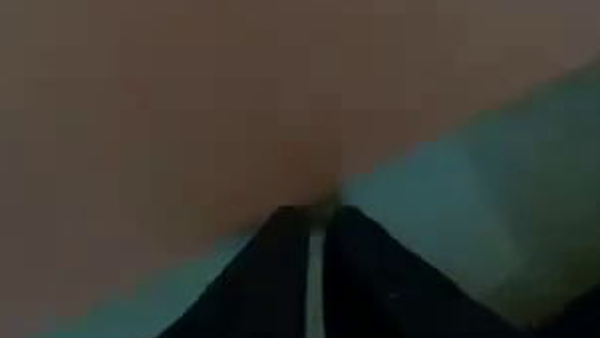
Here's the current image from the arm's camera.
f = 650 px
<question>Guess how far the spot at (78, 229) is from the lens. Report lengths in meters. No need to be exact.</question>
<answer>~0.11 m</answer>
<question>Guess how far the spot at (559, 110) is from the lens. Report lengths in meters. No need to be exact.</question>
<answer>~0.11 m</answer>
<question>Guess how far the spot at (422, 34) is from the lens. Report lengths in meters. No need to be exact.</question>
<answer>~0.10 m</answer>
